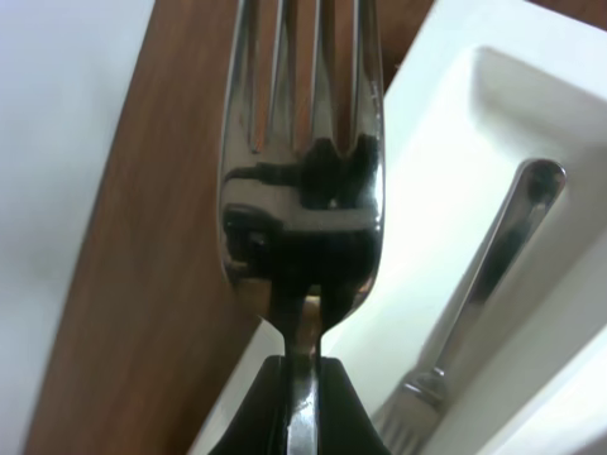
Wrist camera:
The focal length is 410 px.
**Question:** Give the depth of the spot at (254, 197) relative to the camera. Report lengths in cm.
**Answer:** ~8.6cm

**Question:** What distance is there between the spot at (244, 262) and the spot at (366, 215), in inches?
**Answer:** ~1.1in

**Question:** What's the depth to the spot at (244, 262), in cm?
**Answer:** ~8.8cm

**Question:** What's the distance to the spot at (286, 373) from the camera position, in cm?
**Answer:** ~8.7cm

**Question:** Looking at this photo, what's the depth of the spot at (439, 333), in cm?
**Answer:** ~22.4cm

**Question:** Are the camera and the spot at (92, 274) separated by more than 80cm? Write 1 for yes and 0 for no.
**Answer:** 0

